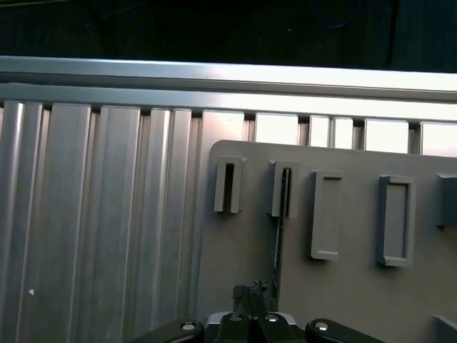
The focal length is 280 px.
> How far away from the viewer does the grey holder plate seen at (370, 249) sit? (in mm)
About 192 mm
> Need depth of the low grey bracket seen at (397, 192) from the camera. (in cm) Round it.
About 18 cm
